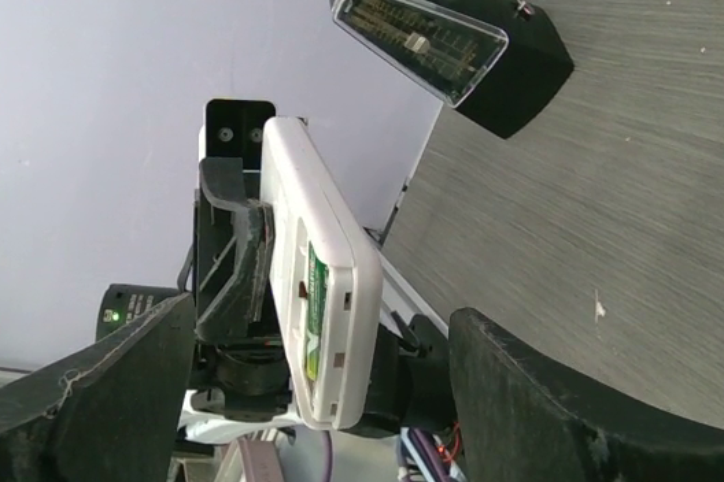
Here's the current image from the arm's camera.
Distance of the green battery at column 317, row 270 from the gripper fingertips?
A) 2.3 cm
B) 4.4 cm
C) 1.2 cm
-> C
